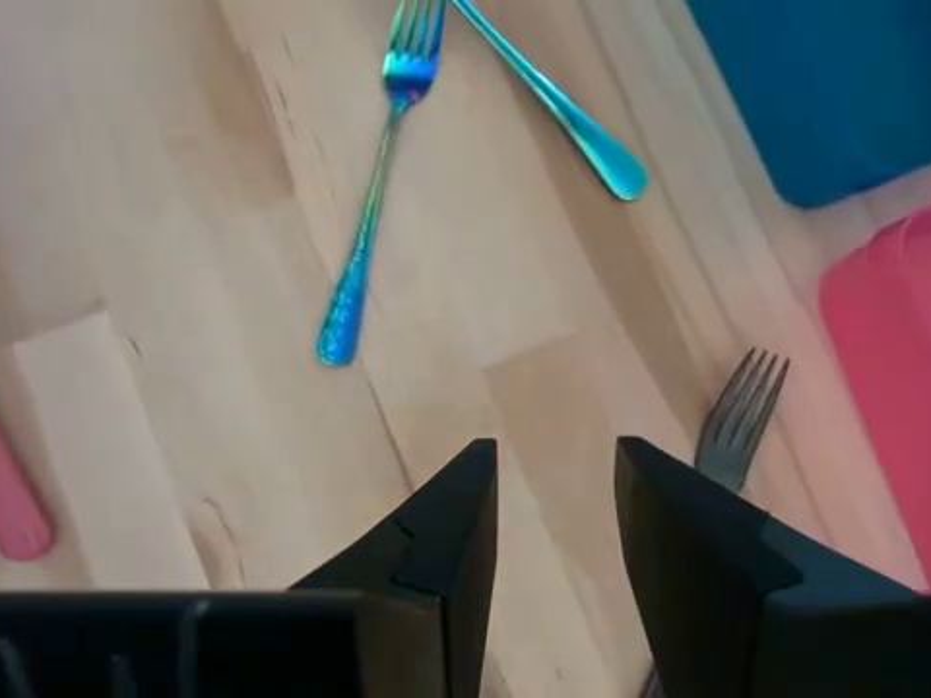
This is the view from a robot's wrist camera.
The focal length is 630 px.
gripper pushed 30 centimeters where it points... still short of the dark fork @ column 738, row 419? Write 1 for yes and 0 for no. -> 0
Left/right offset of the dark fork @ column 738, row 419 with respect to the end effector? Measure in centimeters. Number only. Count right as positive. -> 9.5
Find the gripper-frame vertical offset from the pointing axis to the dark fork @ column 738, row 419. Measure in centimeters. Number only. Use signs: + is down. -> 7.3
